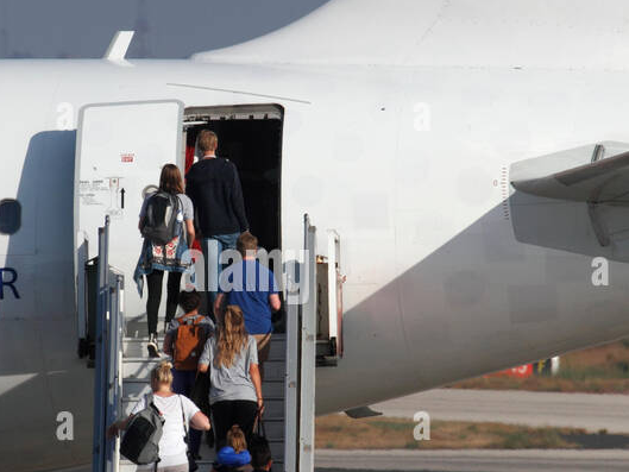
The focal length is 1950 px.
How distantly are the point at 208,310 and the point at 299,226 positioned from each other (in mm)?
1626

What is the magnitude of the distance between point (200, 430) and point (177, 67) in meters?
5.34

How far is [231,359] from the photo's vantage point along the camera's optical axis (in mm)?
19461

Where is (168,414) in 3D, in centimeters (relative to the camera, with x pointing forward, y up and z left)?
(1935, -178, 146)

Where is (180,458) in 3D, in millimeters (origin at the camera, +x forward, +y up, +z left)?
(19365, -2224, 1344)

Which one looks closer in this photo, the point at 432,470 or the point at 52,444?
the point at 52,444

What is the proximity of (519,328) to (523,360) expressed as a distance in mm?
715

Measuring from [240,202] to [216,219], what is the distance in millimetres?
333

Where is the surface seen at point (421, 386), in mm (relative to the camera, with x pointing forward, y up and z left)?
(23032, -1788, -1267)

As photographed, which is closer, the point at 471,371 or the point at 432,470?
the point at 471,371

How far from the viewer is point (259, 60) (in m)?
23.6

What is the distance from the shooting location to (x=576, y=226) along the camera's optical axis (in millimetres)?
21803

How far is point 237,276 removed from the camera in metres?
20.3

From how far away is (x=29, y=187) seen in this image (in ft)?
72.0

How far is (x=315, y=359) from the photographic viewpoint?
21.2 meters

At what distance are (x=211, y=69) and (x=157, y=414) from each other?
5550 mm

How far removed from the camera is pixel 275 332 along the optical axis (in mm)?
20988

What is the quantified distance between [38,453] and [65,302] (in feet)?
7.41

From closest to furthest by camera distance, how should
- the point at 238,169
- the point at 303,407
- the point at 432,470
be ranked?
the point at 303,407, the point at 238,169, the point at 432,470

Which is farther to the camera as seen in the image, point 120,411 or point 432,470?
point 432,470

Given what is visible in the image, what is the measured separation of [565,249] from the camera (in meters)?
21.8

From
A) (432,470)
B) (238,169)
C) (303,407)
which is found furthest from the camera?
(432,470)

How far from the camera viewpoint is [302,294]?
20.1 m
